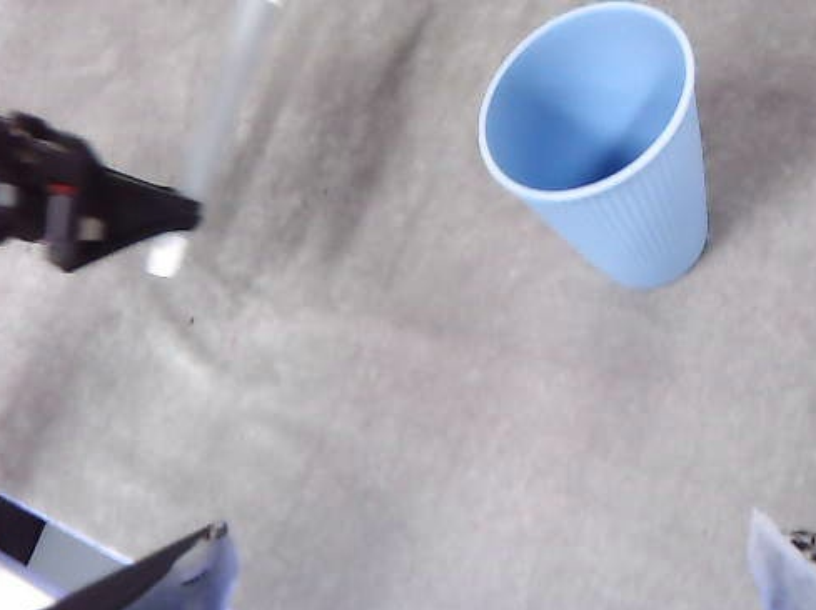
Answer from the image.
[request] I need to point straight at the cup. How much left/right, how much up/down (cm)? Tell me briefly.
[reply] 4.8 centimetres to the right and 5.7 centimetres up.
